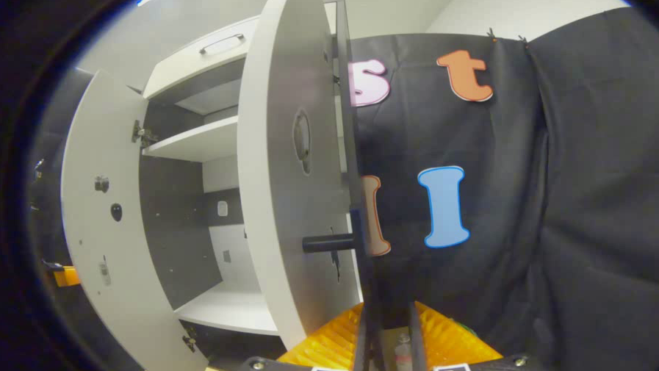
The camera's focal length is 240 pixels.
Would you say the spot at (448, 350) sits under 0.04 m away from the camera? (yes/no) No.
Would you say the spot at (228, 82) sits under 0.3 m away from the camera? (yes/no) No.
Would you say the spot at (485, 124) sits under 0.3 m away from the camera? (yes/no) No.
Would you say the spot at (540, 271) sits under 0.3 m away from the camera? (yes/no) No.
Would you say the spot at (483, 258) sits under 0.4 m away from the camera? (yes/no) No.
